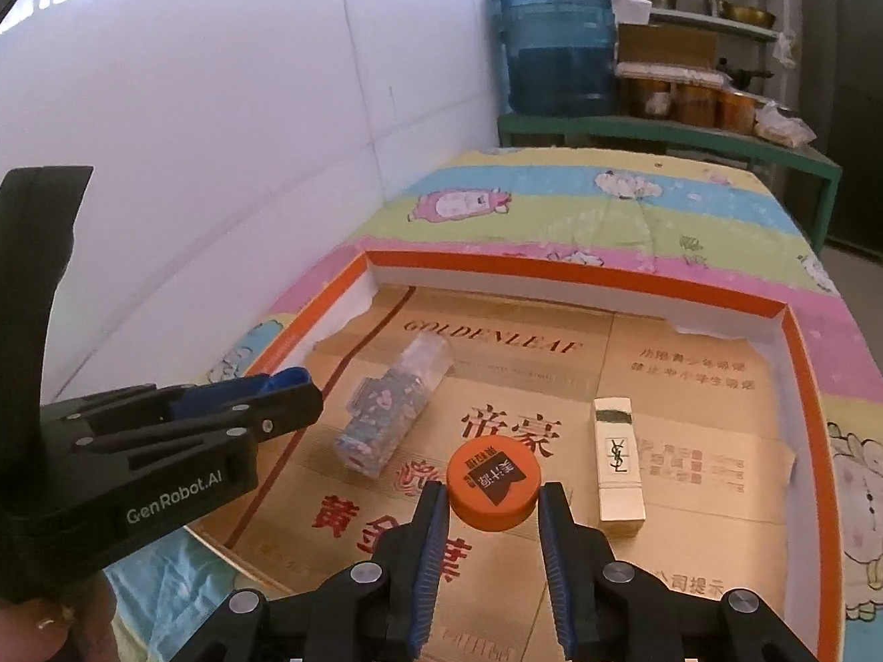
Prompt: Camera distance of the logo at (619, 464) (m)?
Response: About 0.160 m

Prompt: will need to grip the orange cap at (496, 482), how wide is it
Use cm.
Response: About 2.8 cm

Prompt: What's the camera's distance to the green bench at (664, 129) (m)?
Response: About 0.703 m

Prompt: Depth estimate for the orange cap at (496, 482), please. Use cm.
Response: About 12.1 cm

